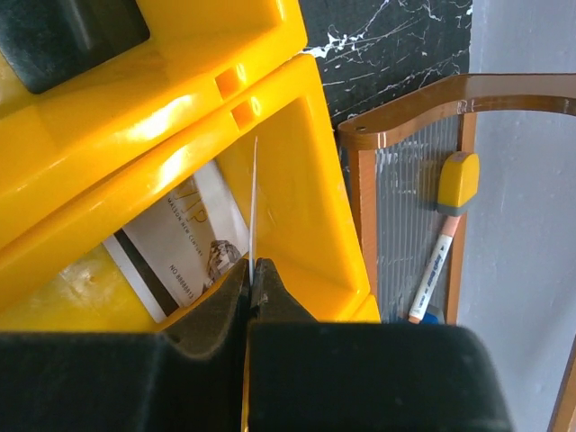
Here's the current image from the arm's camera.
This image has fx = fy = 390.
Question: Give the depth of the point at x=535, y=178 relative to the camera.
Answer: 42.6 cm

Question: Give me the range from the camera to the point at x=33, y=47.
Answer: 13.2 cm

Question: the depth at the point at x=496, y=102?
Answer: 27.5 cm

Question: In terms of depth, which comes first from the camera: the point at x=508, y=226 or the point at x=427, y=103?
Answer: The point at x=427, y=103

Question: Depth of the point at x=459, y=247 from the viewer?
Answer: 42.6 cm

